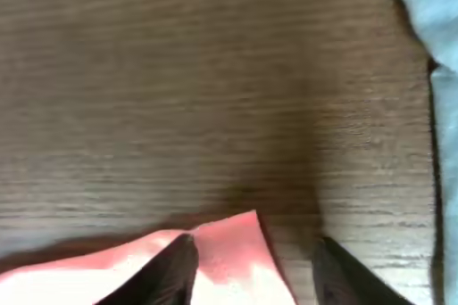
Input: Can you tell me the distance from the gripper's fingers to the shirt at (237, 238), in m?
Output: 0.008
